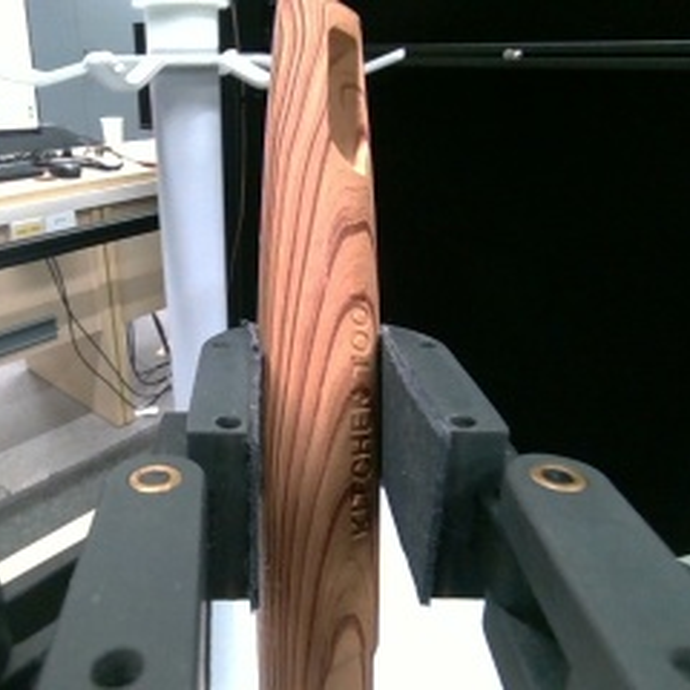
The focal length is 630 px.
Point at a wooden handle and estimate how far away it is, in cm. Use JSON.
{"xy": [317, 309], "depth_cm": 9.8}
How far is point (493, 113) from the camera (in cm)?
115.8
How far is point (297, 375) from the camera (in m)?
0.10
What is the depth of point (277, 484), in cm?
10.2
